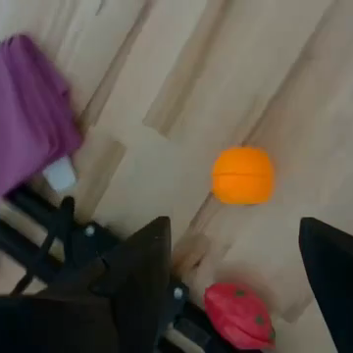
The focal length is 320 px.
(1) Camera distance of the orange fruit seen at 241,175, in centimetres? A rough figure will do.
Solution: 25 centimetres.
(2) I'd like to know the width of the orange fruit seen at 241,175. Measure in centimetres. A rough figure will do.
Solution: 5 centimetres.
